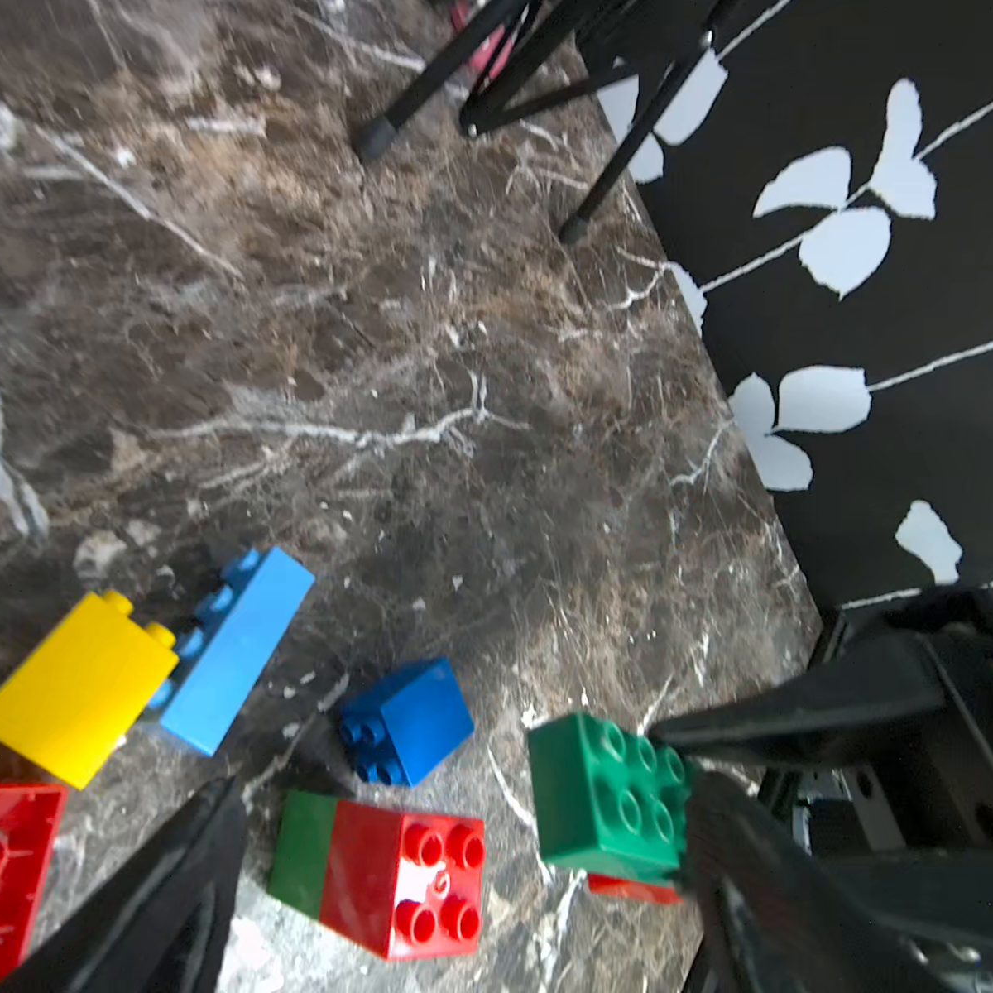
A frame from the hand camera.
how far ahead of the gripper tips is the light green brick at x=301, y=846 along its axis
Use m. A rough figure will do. 0.06 m.
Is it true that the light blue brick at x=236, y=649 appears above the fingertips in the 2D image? Yes.
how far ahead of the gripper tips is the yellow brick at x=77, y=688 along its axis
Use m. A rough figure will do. 0.05 m.
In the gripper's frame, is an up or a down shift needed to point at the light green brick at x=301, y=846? Down.
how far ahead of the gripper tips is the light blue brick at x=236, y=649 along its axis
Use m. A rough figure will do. 0.08 m.
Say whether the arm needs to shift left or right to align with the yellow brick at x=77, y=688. Left.
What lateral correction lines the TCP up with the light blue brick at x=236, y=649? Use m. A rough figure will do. Left by 0.07 m.
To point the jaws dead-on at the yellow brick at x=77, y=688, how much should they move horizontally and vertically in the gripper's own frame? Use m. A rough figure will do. Left by 0.11 m / down by 0.03 m.
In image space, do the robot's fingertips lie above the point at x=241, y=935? Yes.
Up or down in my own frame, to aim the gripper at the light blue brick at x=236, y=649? Down.
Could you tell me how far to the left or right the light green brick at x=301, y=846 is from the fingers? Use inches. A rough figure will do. Left by 2 in.
